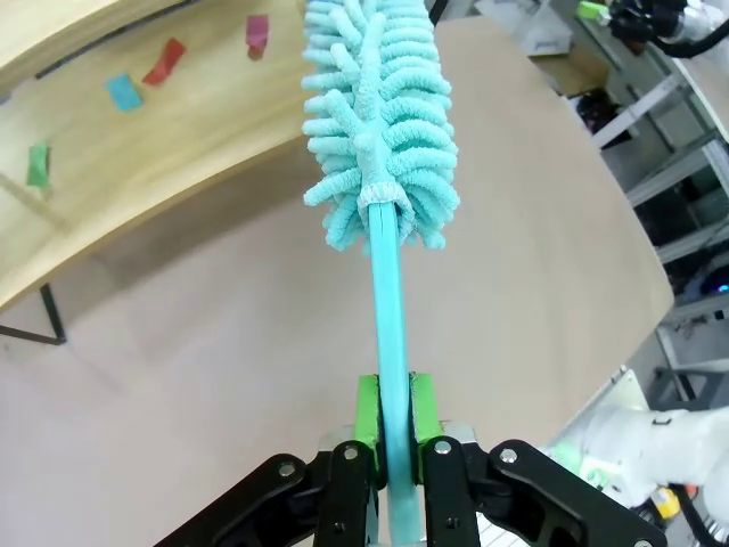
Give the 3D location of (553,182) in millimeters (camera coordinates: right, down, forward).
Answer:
(269, -144, 555)

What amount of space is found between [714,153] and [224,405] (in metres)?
1.60

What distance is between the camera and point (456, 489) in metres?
0.09

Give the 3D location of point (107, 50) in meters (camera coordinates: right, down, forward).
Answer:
(-0.244, -0.215, 0.288)

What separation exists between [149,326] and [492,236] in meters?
0.42

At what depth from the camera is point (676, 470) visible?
1.427 feet

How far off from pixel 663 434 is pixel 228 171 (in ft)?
2.12

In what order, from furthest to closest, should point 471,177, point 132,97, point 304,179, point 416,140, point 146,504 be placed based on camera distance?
point 471,177, point 304,179, point 146,504, point 132,97, point 416,140

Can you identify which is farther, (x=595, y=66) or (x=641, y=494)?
(x=595, y=66)

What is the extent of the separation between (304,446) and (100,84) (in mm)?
404

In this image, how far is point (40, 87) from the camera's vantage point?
0.872 feet

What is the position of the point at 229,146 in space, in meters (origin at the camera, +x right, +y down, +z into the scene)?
(-0.107, -0.102, 0.292)

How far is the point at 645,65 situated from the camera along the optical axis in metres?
2.19

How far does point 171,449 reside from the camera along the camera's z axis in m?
0.37

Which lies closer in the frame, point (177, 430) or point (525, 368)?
point (177, 430)

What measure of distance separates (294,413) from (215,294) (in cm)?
15.0

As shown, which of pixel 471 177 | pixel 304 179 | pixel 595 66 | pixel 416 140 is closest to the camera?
pixel 416 140

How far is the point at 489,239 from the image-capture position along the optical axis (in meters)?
0.51

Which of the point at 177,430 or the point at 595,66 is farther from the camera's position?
the point at 595,66

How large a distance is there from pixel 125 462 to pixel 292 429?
19.0 centimetres

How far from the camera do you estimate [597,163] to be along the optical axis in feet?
1.94

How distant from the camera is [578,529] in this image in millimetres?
69

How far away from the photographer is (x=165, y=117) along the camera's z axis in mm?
287
